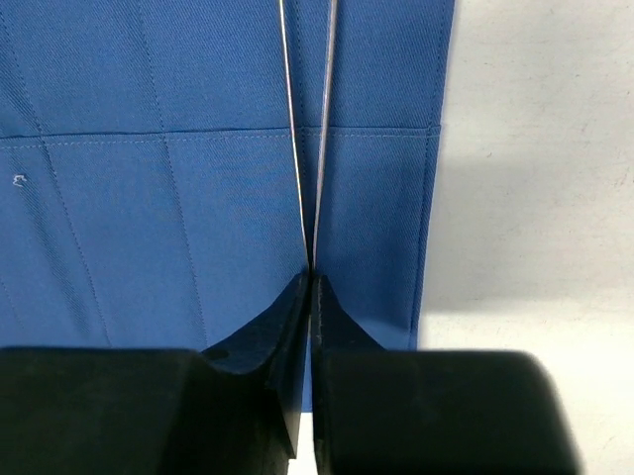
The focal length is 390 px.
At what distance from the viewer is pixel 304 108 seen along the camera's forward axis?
0.123 m

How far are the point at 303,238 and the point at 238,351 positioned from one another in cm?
7.0

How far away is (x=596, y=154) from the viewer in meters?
0.128

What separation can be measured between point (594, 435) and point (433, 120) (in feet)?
0.593

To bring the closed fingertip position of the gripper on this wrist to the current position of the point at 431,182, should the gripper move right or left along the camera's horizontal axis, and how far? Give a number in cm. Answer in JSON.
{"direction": "right", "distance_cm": 4.2}

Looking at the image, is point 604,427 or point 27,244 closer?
point 27,244

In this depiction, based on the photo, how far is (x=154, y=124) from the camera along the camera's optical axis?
12.6cm

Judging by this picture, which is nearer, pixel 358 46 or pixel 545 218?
pixel 358 46

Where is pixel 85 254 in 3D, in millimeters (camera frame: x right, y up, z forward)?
(-92, -8, 149)

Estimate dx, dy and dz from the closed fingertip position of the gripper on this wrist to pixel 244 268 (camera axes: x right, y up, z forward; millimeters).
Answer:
(-26, 6, 0)

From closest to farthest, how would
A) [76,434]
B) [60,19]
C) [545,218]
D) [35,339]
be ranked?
[76,434]
[60,19]
[545,218]
[35,339]

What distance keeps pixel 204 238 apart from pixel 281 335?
0.069 meters

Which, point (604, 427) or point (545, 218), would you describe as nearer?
point (545, 218)

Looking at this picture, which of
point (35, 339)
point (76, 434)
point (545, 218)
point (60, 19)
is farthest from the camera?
point (35, 339)

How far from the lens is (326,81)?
11.7 cm

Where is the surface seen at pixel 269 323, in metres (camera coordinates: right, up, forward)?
(-0.014, -0.022, 0.096)

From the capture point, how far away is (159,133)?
5.00 inches

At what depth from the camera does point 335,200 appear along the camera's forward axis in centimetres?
13.6

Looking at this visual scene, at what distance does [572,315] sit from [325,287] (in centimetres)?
10.6

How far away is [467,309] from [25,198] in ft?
0.565

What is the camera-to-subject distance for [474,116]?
124 millimetres

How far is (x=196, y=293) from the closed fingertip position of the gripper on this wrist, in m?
0.046

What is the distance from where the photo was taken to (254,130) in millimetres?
126

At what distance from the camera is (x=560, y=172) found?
0.131 m

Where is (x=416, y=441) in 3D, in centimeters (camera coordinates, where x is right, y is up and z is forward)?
(0.7, -1.6, 2.9)

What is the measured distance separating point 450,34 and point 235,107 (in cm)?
6.8

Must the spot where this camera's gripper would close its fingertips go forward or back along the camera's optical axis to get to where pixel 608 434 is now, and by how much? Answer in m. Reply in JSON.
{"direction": "forward", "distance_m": 0.040}
